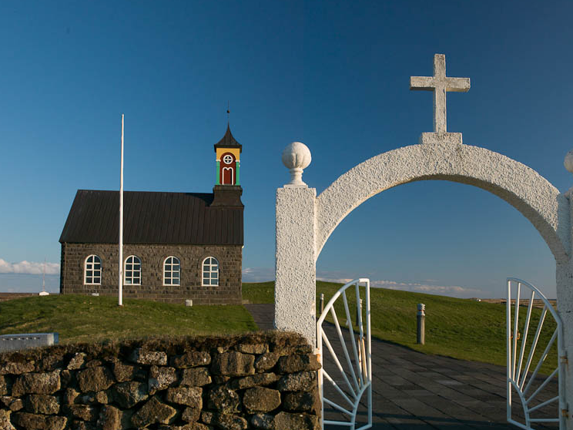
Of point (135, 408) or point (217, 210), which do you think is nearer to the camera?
point (135, 408)

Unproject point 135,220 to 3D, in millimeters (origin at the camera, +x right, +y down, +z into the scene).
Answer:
(-7977, 382, 25971)

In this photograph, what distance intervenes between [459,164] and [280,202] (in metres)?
1.98

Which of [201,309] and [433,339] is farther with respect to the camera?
[201,309]

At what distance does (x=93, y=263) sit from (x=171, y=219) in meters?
4.52

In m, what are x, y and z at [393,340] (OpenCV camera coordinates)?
(3.34, 3.95, 14.64)

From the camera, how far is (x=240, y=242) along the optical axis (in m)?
25.3

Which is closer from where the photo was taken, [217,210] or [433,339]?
[433,339]

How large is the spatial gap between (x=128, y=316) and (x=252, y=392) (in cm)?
1070

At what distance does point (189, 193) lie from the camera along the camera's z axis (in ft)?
93.0

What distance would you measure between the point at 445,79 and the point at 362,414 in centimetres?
442

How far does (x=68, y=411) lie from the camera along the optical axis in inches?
164

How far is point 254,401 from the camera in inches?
162

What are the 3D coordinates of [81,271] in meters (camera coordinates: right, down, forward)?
(-10.43, 2.94, 24.72)

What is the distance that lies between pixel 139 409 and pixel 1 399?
48.1 inches

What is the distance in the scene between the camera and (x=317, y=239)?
16.5 ft

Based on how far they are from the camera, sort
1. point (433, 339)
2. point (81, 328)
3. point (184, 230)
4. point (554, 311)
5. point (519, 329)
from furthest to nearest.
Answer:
point (184, 230) → point (519, 329) → point (433, 339) → point (81, 328) → point (554, 311)

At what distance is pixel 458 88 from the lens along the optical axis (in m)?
5.50

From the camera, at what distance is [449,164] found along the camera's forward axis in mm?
5222

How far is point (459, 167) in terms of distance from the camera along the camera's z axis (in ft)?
17.1

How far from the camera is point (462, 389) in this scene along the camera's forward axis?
8.05m

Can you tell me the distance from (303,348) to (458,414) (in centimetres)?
356

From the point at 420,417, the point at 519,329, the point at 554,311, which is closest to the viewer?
the point at 554,311
